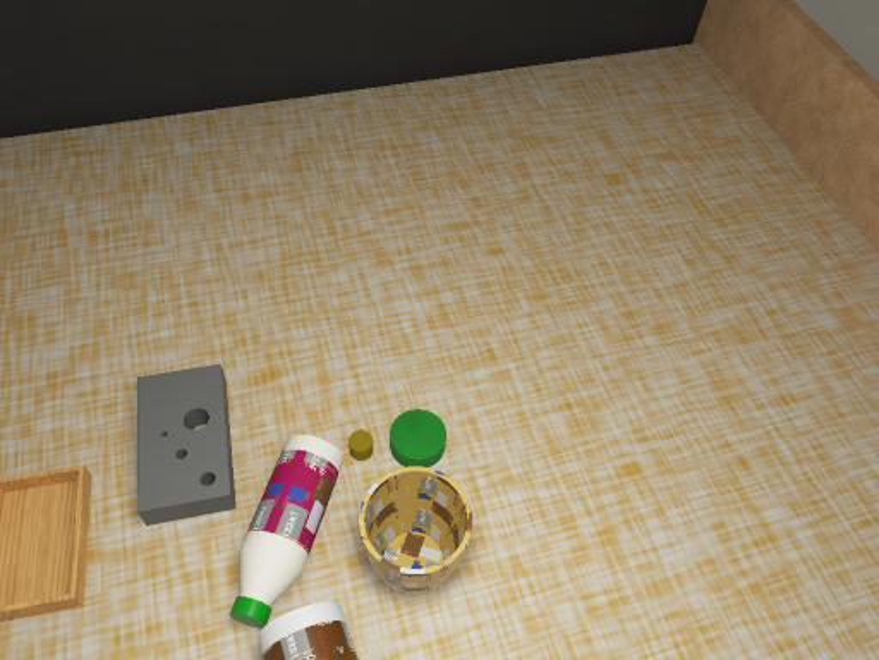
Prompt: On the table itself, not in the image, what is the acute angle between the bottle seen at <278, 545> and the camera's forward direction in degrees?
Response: 10

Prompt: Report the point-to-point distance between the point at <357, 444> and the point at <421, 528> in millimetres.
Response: 96

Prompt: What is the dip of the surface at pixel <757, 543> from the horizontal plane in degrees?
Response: 0

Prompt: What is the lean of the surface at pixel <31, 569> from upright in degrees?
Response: 90

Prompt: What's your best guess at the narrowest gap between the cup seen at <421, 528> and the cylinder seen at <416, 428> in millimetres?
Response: 52

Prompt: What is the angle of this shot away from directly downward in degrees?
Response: 37

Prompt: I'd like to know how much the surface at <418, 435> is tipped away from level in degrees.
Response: 0

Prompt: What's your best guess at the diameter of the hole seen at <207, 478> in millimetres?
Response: 13

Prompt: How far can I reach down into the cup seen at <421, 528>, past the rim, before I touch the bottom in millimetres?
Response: 91

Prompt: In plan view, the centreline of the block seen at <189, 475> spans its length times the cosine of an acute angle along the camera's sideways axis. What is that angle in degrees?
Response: 77

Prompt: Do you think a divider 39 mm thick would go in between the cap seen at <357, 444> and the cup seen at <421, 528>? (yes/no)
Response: yes

